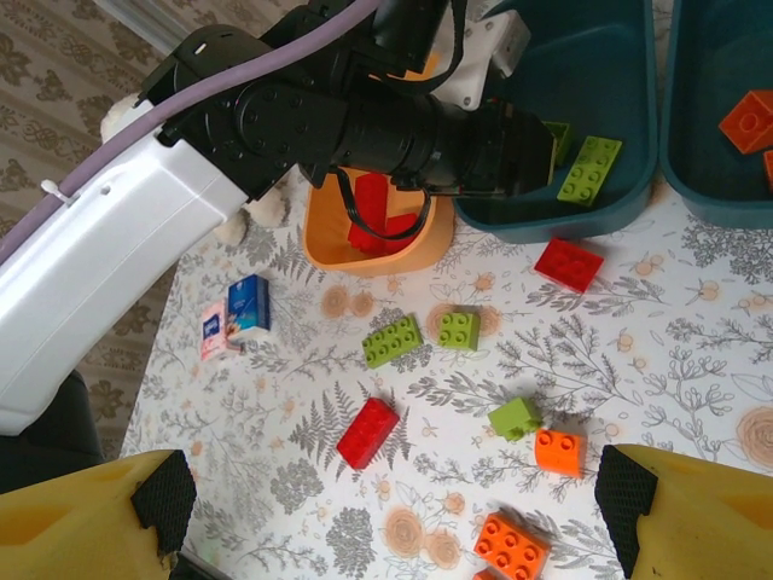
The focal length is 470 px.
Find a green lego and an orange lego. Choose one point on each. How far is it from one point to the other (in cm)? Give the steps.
Green lego: at (399, 338), depth ≈ 47.3 cm
Orange lego: at (747, 126), depth ≈ 34.6 cm
Gap in the image plane ≈ 30.7 cm
Depth gap = 47.3 - 34.6 = 12.7 cm
Distance = √(gap in the image plane² + depth gap²) = √(30.7² + 12.7²) = 33.2 cm
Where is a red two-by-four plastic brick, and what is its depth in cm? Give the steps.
Location: (377, 419)
Opposite edges: (346, 462), (387, 404)
Size in the image = √((387 - 346)² + (462 - 404)²) = 71 px
Actual size ≈ 6.8 cm
Depth = focal length × actual size / size in the image = 470 × 6.8 / 71 = 45.0 cm
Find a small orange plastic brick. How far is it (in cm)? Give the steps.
Location: (559, 452)
Opposite edges: (535, 447), (584, 458)
Size in the image = √((584 - 535)² + (458 - 447)²) = 50 px
Actual size ≈ 3.5 cm
Depth = focal length × actual size / size in the image = 470 × 3.5 / 50 = 32.9 cm
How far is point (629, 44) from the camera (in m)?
0.43
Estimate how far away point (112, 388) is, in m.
0.75
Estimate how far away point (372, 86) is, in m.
0.27
